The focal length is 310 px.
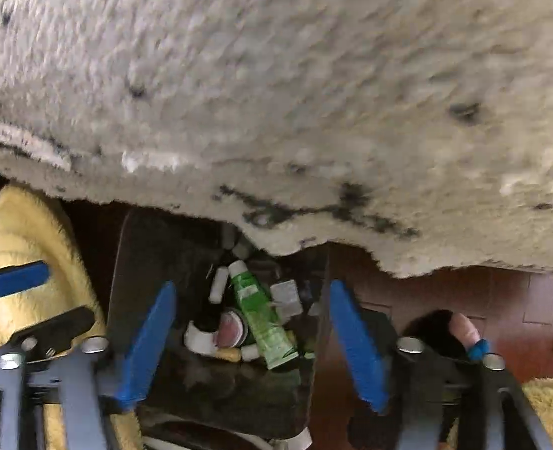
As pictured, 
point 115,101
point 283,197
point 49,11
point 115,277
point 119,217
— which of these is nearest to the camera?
point 49,11

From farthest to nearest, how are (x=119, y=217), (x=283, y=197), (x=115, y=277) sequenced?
(x=119, y=217) → (x=115, y=277) → (x=283, y=197)

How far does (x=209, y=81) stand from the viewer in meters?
0.08

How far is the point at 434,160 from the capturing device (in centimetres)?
8.6

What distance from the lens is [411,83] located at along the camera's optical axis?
62mm

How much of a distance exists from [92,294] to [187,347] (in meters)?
0.16

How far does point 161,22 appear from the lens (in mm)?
59

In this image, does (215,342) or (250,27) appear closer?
(250,27)

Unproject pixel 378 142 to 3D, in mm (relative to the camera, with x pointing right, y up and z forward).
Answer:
(31, 24, 86)

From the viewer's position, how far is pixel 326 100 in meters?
0.07

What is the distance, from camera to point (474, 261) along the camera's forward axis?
152 mm

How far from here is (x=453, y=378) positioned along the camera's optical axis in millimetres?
68

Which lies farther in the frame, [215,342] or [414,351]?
[215,342]

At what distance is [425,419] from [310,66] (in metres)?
0.09

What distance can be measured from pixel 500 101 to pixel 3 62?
170 mm

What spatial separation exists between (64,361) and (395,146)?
11.3 centimetres

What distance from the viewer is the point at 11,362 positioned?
0.194 feet

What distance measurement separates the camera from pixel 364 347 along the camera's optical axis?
0.277 feet

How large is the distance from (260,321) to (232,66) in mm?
397

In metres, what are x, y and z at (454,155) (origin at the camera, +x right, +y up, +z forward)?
(0.054, 0.020, 0.080)

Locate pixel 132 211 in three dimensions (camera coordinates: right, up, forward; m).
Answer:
(-0.140, 0.012, 0.277)

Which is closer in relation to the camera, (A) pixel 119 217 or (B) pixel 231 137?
(B) pixel 231 137

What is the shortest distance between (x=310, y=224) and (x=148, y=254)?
0.688 feet
